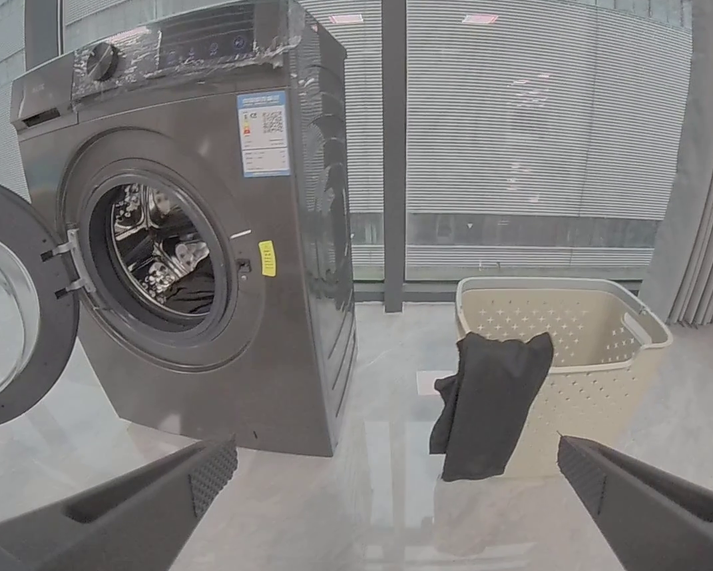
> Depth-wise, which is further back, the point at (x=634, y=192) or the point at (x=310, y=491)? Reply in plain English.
Probably the point at (x=634, y=192).
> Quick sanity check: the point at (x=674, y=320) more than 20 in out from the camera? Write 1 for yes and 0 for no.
1
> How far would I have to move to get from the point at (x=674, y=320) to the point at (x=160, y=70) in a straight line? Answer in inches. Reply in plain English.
They're about 64.1 in apart.
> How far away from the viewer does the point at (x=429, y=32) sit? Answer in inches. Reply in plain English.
Estimated at 36.3 in.
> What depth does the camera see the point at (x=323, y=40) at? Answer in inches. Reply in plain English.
Somewhere near 19.8 in.
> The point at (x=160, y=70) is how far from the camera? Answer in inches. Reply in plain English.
About 15.4 in from the camera.
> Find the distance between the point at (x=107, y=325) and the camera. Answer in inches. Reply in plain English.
Roughly 25.6 in.
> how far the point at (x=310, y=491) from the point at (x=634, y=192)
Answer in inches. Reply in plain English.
Roughly 56.4 in.
